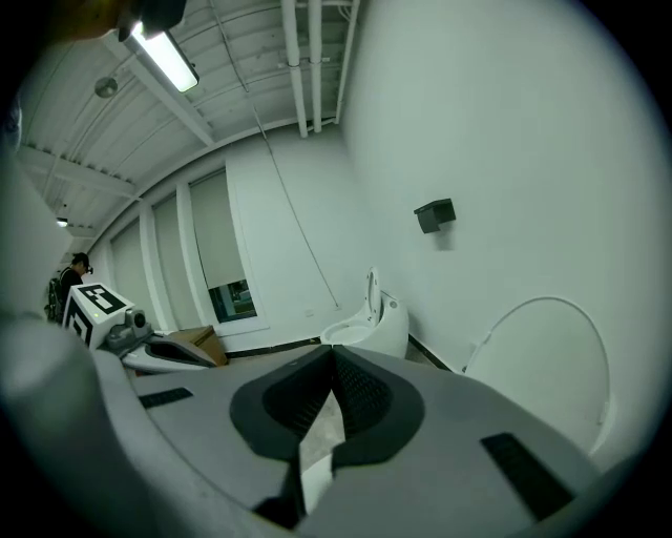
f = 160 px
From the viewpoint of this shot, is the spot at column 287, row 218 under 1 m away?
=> no
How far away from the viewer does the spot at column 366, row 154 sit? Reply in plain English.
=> The spot at column 366, row 154 sits about 1.33 m away.
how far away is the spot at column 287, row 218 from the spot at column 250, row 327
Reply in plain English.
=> Around 1.43 m, point to point.
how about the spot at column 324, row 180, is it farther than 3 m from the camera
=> no
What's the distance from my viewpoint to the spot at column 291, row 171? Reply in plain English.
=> It's roughly 1.76 m from the lens.
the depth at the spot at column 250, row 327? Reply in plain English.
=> Roughly 1.79 m.
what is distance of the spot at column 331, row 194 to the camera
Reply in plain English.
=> 1.80 m.
